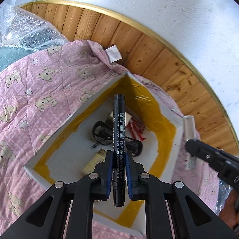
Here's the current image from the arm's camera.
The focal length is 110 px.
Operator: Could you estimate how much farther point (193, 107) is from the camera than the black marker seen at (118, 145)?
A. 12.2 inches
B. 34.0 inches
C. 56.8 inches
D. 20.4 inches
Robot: A. 12.2 inches
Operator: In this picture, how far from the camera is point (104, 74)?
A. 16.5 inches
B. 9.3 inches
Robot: A. 16.5 inches
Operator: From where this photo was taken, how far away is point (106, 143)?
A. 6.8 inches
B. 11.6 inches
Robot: B. 11.6 inches
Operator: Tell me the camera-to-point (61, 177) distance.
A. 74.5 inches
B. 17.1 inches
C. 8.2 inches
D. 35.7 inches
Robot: C. 8.2 inches
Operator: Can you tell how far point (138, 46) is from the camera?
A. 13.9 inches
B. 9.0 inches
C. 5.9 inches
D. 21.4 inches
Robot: A. 13.9 inches
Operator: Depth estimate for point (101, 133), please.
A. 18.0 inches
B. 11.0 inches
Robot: B. 11.0 inches
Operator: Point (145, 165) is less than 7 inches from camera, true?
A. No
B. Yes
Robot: A. No
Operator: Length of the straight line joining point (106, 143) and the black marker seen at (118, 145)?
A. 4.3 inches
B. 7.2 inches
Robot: B. 7.2 inches
